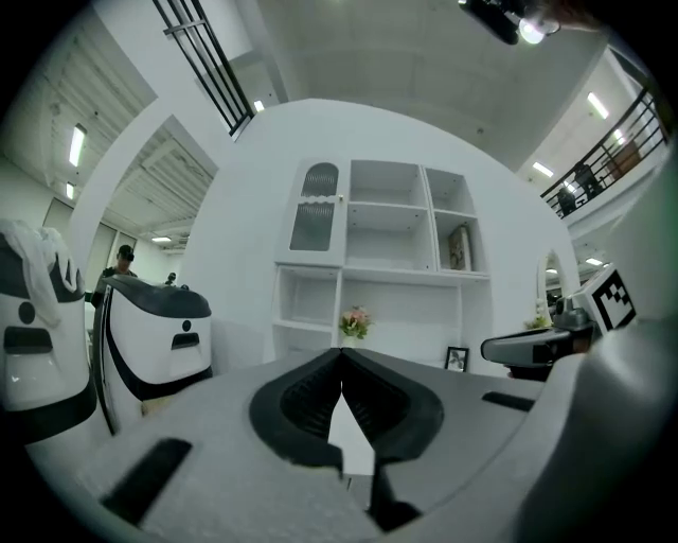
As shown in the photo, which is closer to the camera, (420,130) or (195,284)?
(195,284)

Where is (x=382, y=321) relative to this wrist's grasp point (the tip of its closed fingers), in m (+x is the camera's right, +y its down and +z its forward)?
(0.224, 0.223, 0.709)

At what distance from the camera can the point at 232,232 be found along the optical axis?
1073 millimetres

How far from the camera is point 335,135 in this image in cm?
124.4

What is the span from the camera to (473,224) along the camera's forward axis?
69.2 cm

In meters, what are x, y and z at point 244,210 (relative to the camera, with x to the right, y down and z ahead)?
(-0.755, -0.475, 1.114)

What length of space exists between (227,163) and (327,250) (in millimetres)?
1734

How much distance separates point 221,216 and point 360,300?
4.245 ft

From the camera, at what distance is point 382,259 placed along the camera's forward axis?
0.903 m

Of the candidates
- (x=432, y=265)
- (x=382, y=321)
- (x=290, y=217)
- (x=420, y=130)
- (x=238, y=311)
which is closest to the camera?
(x=432, y=265)

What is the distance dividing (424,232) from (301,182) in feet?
2.243

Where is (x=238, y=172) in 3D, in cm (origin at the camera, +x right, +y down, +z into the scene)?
(-97.6, -95.2, 125.7)

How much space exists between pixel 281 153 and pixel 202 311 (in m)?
1.439

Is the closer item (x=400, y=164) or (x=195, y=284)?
(x=400, y=164)

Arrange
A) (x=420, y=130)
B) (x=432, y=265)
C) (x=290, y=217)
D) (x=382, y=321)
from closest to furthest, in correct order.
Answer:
(x=432, y=265)
(x=290, y=217)
(x=382, y=321)
(x=420, y=130)

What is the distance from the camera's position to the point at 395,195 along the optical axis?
99.0cm

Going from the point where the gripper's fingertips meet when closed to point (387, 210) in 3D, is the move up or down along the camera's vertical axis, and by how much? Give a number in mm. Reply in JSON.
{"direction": "up", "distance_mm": 350}

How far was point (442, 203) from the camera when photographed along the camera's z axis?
950mm

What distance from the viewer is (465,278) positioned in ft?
2.015

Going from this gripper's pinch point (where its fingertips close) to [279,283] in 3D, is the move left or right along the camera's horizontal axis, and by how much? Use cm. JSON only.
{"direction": "left", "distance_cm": 27.5}

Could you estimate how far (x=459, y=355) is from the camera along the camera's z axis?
0.674 m

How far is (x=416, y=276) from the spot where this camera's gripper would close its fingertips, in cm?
65.3

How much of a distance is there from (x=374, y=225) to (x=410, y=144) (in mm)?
986

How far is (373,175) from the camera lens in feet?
2.937

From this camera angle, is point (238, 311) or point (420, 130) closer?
point (238, 311)

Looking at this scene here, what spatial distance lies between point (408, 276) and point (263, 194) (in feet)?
3.921

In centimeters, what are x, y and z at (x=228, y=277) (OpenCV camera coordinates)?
(-77.9, 4.9, 98.8)
